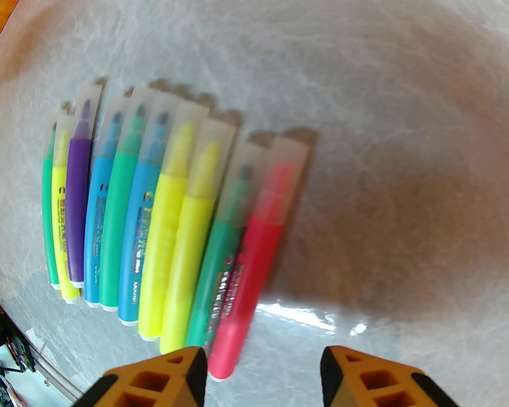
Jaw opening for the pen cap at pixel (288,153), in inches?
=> 0.6 in
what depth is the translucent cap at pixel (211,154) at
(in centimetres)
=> 12.1 cm
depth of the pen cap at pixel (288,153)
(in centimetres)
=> 11.7 cm
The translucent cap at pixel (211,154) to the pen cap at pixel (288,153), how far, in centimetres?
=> 3.6 cm
